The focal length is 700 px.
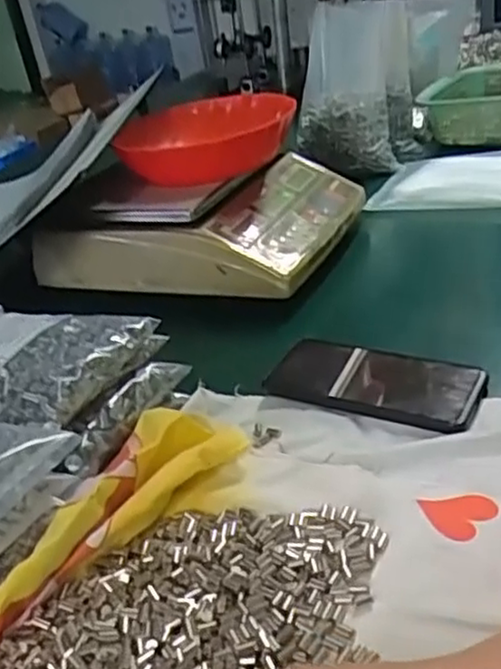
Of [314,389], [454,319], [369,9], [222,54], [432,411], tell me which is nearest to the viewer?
[432,411]

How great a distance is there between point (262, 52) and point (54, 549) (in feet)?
5.02

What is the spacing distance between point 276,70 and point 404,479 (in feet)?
4.64

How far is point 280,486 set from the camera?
47.0cm

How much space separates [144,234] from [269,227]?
13.2 cm

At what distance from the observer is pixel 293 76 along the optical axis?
5.978 ft

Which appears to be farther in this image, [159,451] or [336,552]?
[159,451]

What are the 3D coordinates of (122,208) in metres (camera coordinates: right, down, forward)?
(-0.132, -0.130, 0.735)

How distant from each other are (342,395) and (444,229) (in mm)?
392

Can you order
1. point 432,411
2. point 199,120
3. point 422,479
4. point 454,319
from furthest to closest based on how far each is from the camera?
point 199,120, point 454,319, point 432,411, point 422,479

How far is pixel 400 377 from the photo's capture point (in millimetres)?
544

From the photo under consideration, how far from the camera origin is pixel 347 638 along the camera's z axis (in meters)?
0.36

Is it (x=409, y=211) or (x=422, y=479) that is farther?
(x=409, y=211)

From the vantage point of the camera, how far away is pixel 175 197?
794mm

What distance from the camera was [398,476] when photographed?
1.517ft

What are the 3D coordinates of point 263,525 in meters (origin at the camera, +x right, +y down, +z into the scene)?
(0.008, 0.121, 0.439)

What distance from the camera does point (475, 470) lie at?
455 mm

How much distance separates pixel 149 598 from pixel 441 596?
0.16 m

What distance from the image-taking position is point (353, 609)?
1.237 ft

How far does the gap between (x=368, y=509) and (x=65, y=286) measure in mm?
506

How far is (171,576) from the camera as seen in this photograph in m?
0.40

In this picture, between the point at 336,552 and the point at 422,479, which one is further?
the point at 422,479

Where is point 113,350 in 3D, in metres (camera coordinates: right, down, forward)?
(-0.098, 0.012, 0.504)
